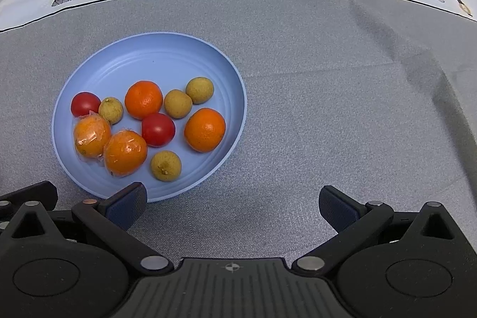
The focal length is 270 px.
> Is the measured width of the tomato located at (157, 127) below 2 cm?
no
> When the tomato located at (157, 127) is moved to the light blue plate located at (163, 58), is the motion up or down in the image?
up
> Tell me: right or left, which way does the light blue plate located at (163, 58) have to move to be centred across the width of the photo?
right
